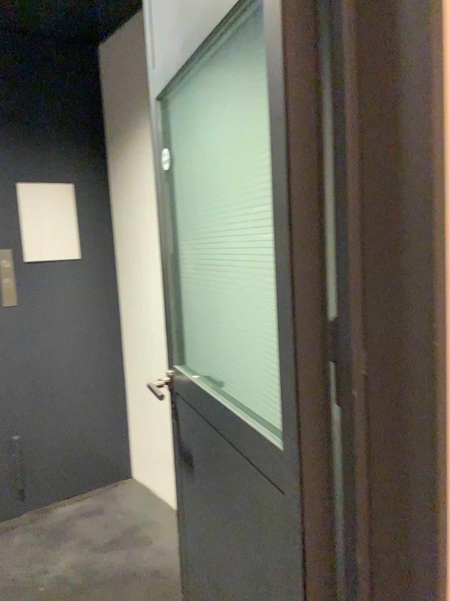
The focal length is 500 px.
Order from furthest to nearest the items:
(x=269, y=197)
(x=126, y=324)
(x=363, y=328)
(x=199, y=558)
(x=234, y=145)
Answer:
(x=126, y=324) → (x=199, y=558) → (x=234, y=145) → (x=269, y=197) → (x=363, y=328)

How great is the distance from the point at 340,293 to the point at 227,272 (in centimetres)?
35

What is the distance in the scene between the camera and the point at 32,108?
270 cm

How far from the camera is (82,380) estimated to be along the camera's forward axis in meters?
2.96

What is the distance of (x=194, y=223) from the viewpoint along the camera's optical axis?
1.24 m

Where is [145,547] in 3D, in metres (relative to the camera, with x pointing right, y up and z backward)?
(-0.38, -1.18, -2.37)

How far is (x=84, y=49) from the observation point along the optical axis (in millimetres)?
2820

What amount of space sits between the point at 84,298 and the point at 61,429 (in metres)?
0.77

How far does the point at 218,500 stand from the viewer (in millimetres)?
1218

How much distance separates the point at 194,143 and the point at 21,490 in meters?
2.38

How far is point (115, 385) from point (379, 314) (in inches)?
101

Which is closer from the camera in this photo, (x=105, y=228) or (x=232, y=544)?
(x=232, y=544)

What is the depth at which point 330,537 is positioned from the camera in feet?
2.79

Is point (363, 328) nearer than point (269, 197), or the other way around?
point (363, 328)

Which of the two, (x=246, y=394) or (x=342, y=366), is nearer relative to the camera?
(x=342, y=366)

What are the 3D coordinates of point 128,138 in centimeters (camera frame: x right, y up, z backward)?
(-49, 81, -253)

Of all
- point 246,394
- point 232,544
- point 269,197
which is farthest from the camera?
point 232,544

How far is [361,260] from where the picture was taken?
0.73 m

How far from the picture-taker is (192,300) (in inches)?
51.7

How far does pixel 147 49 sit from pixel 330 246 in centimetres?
96

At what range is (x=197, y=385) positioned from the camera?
1313 millimetres

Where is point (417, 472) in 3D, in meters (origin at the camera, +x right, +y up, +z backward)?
(0.27, -0.24, -0.69)

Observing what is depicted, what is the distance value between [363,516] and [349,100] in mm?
618
